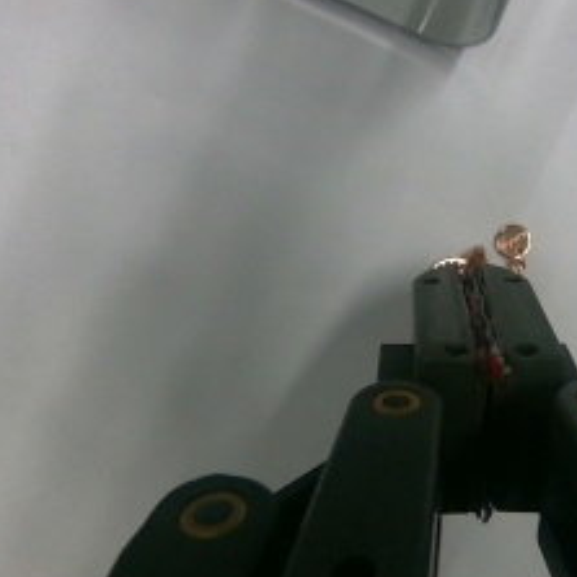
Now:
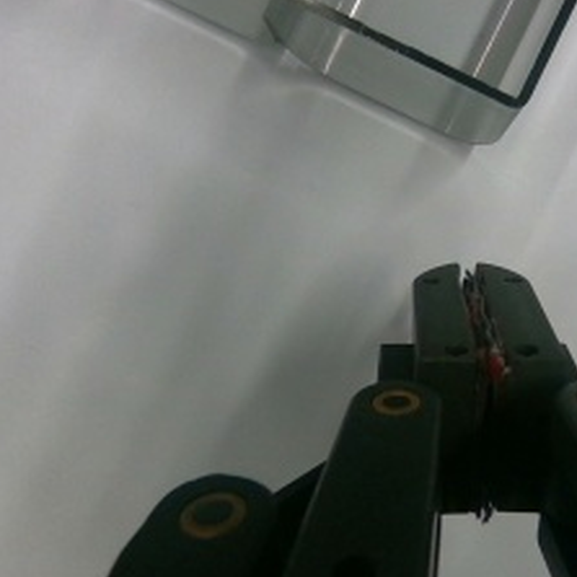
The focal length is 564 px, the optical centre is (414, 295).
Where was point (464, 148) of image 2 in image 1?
[446, 55]
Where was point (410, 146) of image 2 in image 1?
[377, 58]
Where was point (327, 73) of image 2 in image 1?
out of view
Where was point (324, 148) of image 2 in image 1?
[264, 64]
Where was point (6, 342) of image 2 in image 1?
out of view
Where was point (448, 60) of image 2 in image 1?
out of view
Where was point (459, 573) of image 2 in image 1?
out of view
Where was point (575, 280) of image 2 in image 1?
out of view
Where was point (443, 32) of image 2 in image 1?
out of view
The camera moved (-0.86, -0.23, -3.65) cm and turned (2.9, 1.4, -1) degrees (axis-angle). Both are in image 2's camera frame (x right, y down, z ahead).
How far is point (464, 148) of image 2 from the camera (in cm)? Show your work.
Same point in image 1: (446, 55)
Lens distortion: small
With the camera's turn undone = (446, 55) rotated by (-2.9, -1.4, 1) degrees = (436, 89)
Shift in y = 89 − 148 = -59 px
Pixels from centre = 89 − 295 = -206 px
Depth = (focal length × move down − pixels from centre × move ahead) ÷ shift = (564 × (-0.23) − (-206) × (-3.65)) ÷ (-59) = (-129.72 − 751.9) ÷ (-59) = -881.62 ÷ (-59) = 14.9 cm
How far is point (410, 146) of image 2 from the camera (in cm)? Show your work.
Same point in image 1: (377, 58)
Lens distortion: small
With the camera's turn undone = (377, 58) rotated by (-2.9, -1.4, 1) degrees = (368, 90)
Shift in y = 90 − 146 = -56 px
Pixels from centre = 90 − 295 = -205 px
Depth = (focal length × move down − pixels from centre × move ahead) ÷ shift = (564 × (-0.23) − (-205) × (-3.65)) ÷ (-56) = (-129.72 − 748.25) ÷ (-56) = -877.97 ÷ (-56) = 15.7 cm
